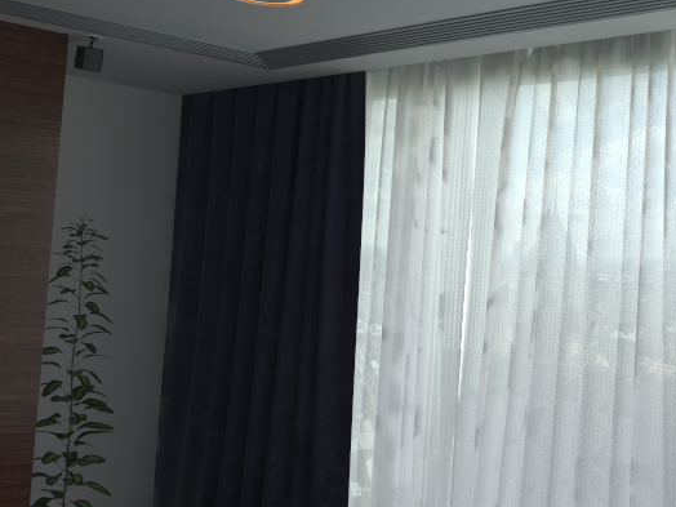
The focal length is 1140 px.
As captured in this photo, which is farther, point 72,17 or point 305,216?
point 305,216

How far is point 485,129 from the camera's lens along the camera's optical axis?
180 inches

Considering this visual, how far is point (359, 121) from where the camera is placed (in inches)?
201

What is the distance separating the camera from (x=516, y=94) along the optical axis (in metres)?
4.41

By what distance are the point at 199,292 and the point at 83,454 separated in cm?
102

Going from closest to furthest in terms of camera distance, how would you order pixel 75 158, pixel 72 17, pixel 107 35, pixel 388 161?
pixel 72 17 < pixel 107 35 < pixel 388 161 < pixel 75 158

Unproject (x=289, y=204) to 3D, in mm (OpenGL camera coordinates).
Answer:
(-230, 236, -5490)

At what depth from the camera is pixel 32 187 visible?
185 inches

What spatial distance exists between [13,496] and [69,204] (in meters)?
1.73

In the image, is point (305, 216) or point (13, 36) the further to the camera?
point (305, 216)

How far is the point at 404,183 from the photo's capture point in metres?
4.93

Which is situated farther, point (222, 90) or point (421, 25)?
point (222, 90)

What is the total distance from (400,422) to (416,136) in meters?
1.24

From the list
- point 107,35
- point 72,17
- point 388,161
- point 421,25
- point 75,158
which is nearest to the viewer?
point 421,25

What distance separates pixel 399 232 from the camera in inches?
194

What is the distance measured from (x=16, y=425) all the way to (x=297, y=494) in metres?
1.33

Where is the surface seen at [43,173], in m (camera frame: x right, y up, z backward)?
(-1.20, 0.33, -4.71)

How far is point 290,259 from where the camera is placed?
17.6 ft

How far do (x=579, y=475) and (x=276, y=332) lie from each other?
1.91m

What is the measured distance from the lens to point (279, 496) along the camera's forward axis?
212 inches

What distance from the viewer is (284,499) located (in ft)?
17.7

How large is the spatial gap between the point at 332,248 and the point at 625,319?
162 cm

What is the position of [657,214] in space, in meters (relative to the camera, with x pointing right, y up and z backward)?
(1.11, 0.13, -3.89)
